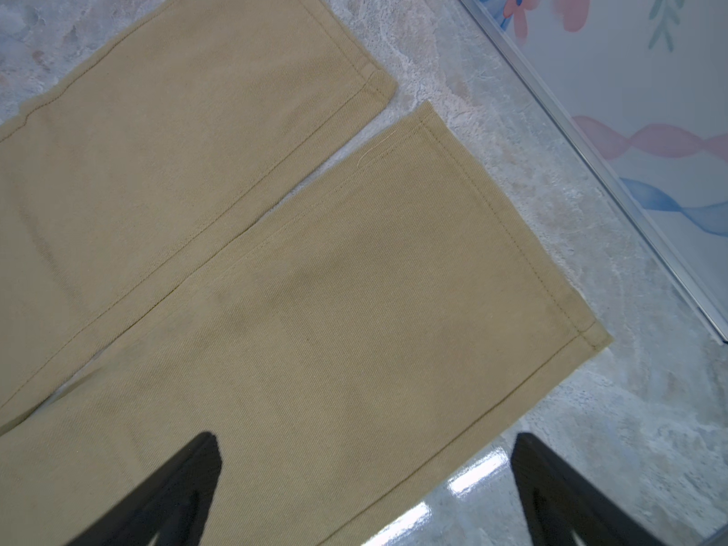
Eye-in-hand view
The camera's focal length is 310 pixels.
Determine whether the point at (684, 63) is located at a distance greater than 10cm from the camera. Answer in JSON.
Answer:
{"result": true}
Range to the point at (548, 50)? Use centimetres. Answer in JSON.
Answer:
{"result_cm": 26.8}
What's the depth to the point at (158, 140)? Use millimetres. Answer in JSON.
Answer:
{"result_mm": 276}
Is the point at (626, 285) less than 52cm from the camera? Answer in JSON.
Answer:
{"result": true}
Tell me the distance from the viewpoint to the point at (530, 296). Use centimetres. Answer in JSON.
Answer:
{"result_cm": 22.5}
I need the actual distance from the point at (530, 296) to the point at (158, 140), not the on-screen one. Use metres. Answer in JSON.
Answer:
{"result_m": 0.335}
